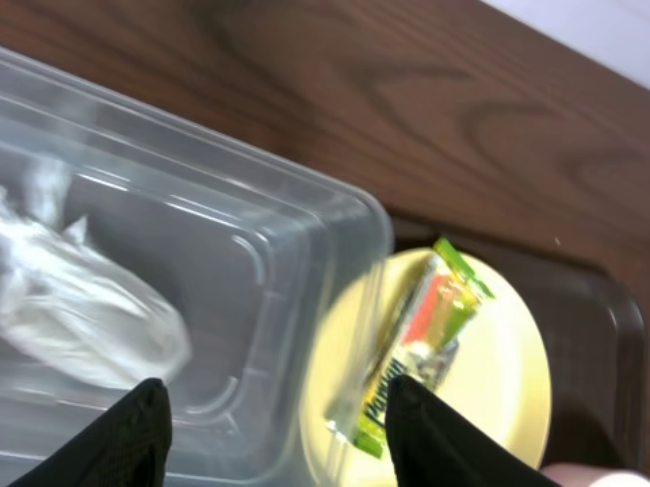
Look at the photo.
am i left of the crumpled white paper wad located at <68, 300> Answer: Nope
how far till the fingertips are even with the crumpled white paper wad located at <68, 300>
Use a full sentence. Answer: Only counting the approach direction, the crumpled white paper wad located at <68, 300> is forward of the fingertip plane by 105 millimeters.
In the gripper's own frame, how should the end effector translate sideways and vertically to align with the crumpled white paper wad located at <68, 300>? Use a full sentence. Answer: The alignment correction needed for the crumpled white paper wad located at <68, 300> in the gripper's own frame is 97 millimeters left and 44 millimeters down.
